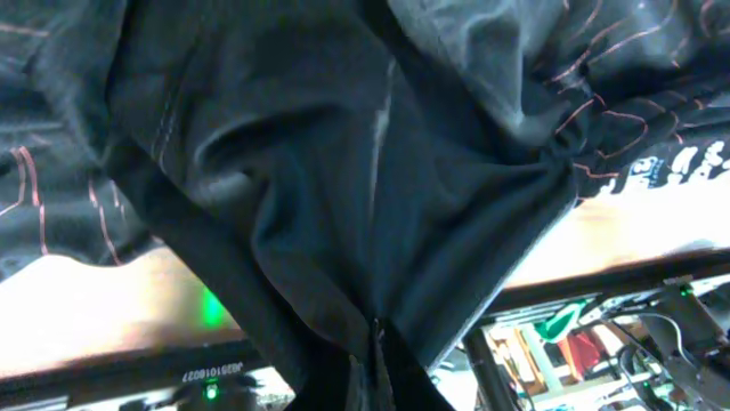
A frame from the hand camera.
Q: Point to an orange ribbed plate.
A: I can't find the orange ribbed plate in this picture.
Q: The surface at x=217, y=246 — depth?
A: I'd estimate 5 inches.
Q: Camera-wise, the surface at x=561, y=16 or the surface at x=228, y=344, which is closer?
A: It's the surface at x=561, y=16.
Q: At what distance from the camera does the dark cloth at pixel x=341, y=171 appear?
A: Roughly 5 inches.
